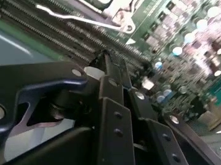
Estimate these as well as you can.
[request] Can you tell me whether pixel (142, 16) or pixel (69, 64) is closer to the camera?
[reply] Pixel (69, 64).
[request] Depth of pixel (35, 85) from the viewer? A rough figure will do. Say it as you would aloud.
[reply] Nine centimetres.
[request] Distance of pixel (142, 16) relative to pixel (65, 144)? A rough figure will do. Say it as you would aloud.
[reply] Sixteen centimetres.
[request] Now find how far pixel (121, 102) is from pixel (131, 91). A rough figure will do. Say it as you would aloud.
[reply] Two centimetres.
